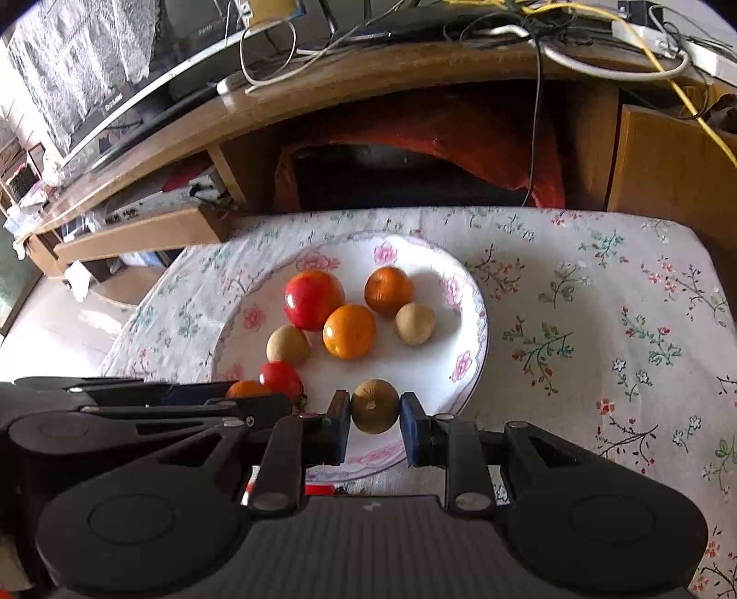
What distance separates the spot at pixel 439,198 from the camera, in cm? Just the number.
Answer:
35.6
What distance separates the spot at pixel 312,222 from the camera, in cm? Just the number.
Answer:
35.1
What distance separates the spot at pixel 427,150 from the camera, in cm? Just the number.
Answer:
31.5
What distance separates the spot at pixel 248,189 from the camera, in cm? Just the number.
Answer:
38.3
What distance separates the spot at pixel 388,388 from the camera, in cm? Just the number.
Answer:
13.9
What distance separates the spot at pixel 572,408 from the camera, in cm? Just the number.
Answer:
16.9
